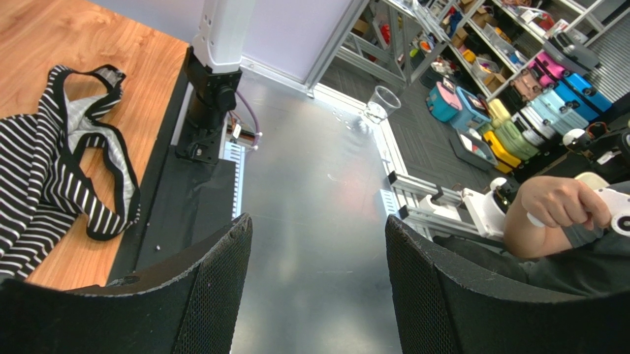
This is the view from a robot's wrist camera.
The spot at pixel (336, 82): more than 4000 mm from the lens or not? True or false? false
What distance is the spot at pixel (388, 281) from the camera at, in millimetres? I'd estimate 605 mm.
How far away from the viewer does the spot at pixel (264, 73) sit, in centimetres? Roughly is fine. Close to 83 cm.
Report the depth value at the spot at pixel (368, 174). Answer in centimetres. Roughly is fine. I'd say 79 cm.
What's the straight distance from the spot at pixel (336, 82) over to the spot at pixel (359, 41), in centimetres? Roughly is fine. Looks like 70 cm.
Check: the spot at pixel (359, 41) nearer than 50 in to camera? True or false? false
